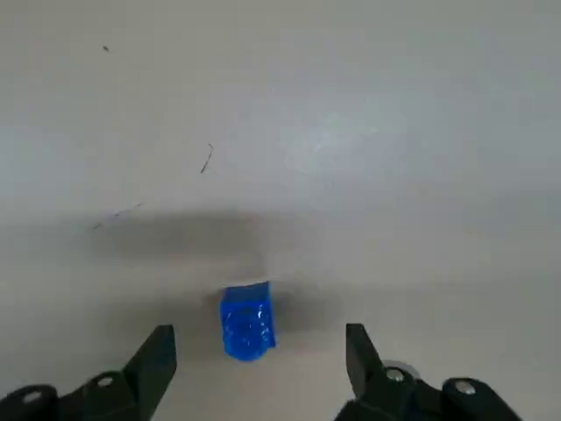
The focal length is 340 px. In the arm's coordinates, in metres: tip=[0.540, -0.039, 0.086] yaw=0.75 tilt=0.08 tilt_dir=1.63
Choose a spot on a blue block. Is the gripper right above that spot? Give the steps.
Blue block: pixel (246, 321)
Where the gripper would land: (263, 301)
Error right in the picture ~ -0.009 m
Error up in the picture ~ -0.008 m
Picture right, in the arm's axes = (cos(yaw), sin(yaw)) = (cos(0.75), sin(0.75)) = (0.732, 0.682)
Picture up, in the arm's axes = (-sin(yaw), cos(yaw)) = (-0.682, 0.732)
Move = error right * picture right + error up * picture up = -0.009 * (0.732, 0.682) + (-0.008) * (-0.682, 0.732) = (-0.001, -0.012) m
New position = tip + move = (0.540, -0.039) + (-0.001, -0.012) = (0.539, -0.051) m
Distance to move = sqrt((-0.001)**2 + (-0.012)**2) = 0.012 m
Lined up (within 0.02 m)? 0.012 < 0.02, so yes
